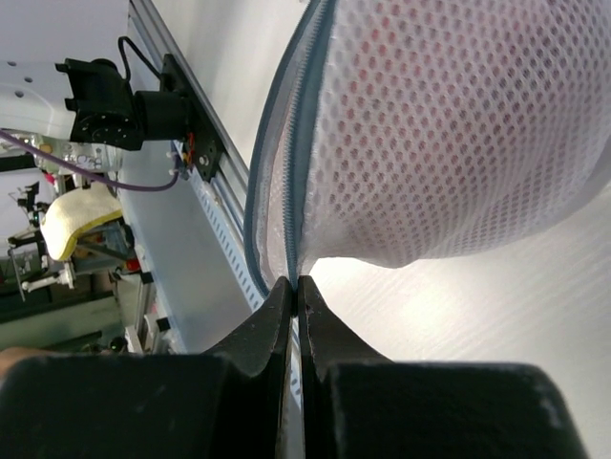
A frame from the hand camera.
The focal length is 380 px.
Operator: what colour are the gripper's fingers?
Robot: the gripper's fingers are black.
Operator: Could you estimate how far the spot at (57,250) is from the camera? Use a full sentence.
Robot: Seen from the camera, the spot at (57,250) lies at a depth of 184.5 centimetres.
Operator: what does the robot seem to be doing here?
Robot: handling a zippered mesh bag
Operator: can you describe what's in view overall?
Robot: a black gripper is at the edge of a pale mesh bag with a blue-grey zip, over a white surface. a metal rail runs along the side of the surface, with a black device mounted on it. the background on the left is cluttered with other equipment and something yellow and white.
